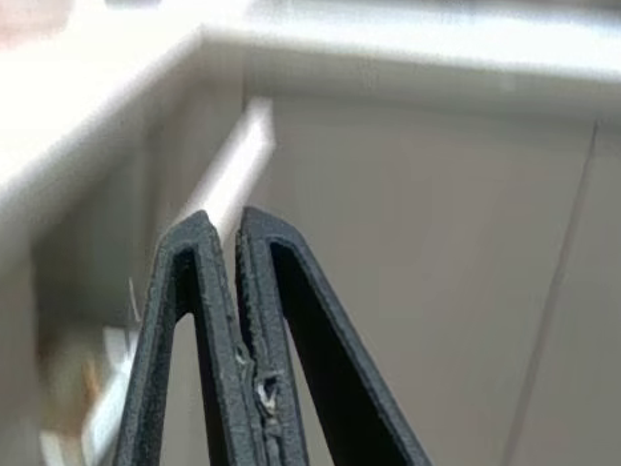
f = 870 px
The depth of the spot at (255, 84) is 0.842 meters.
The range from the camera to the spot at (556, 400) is 0.924 meters.
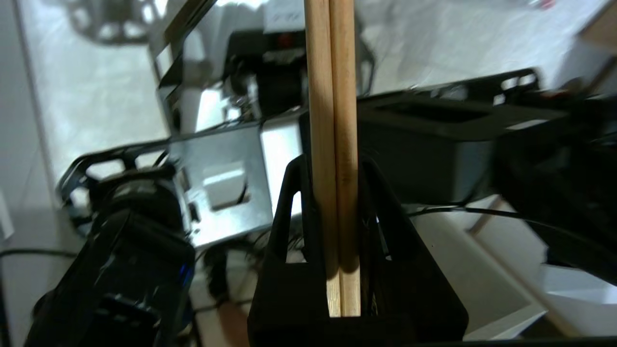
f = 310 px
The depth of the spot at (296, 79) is 0.809 meters.
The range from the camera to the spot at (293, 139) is 0.416 meters.
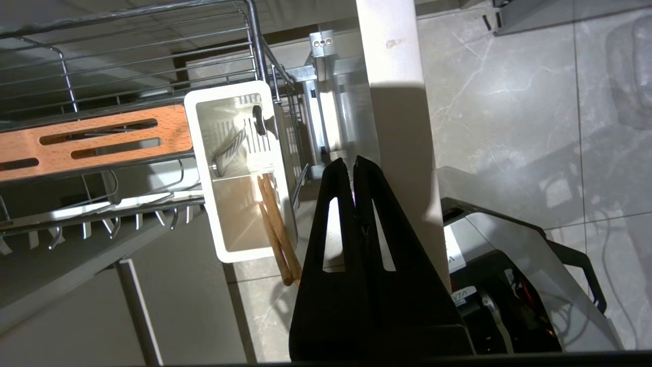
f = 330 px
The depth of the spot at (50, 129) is 0.331 meters.
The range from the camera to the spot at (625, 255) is 0.906 meters.
